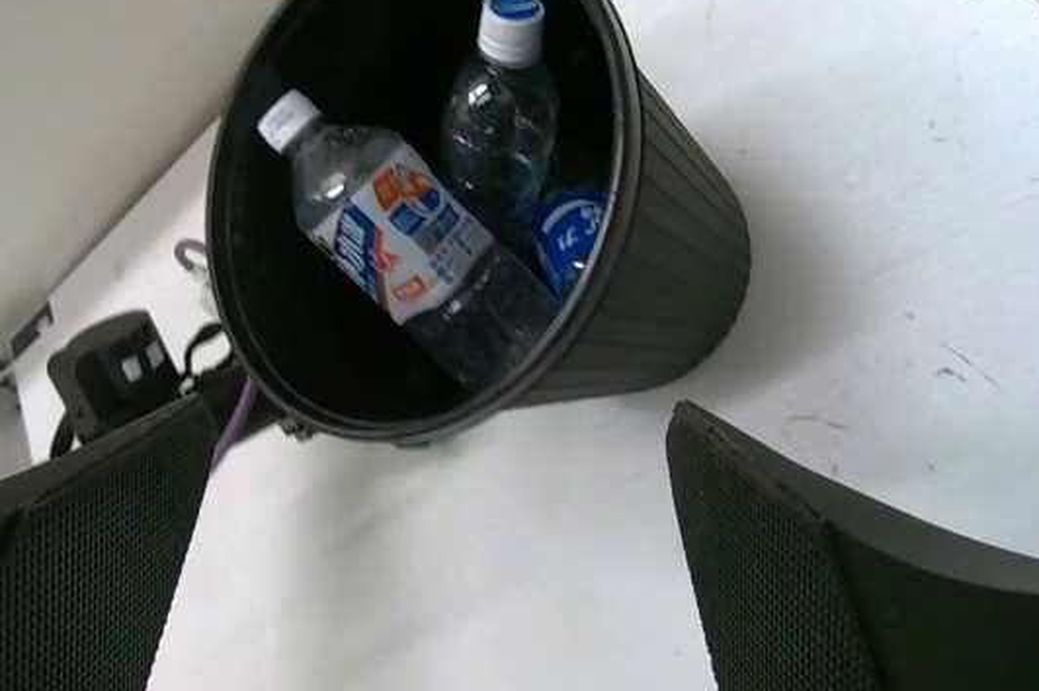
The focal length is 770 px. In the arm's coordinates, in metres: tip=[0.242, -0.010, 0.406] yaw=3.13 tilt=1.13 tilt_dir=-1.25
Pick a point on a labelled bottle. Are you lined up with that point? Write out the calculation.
Labelled bottle: pixel (372, 203)
Where the gripper would land if it went straight down: (821, 426)
Offset right in the image ≈ -0.162 m
Offset up in the image ≈ 0.109 m
Image right, in the arm's axes = (cos(yaw), sin(yaw)) = (cos(3.13), sin(3.13)) = (-1.000, 0.012)
Image up, in the arm's axes = (-sin(yaw), cos(yaw)) = (-0.012, -1.000)
Move = offset right * image right + offset up * image up = -0.162 * (-1.000, 0.012) + 0.109 * (-0.012, -1.000) = (0.161, -0.111) m
Target = tip + move = (0.242, -0.010) + (0.161, -0.111) = (0.403, -0.121) m
Length of the move = sqrt(0.161^2 + (-0.111)^2) = 0.196 m
Lined up (within 0.02 m)? 0.196 >= 0.02, so no
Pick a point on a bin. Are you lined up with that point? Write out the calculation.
Bin: pixel (372, 38)
Where the gripper would land if it went straight down: (821, 426)
Offset right in the image ≈ -0.169 m
Offset up in the image ≈ 0.201 m
Image right, in the arm's axes = (cos(yaw), sin(yaw)) = (cos(3.13), sin(3.13)) = (-1.000, 0.012)
Image up, in the arm's axes = (-sin(yaw), cos(yaw)) = (-0.012, -1.000)
Move = offset right * image right + offset up * image up = -0.169 * (-1.000, 0.012) + 0.201 * (-0.012, -1.000) = (0.167, -0.203) m
Target = tip + move = (0.242, -0.010) + (0.167, -0.203) = (0.409, -0.213) m
Length of the move = sqrt(0.167^2 + (-0.203)^2) = 0.263 m
Lined up (within 0.02 m)? 0.263 >= 0.02, so no
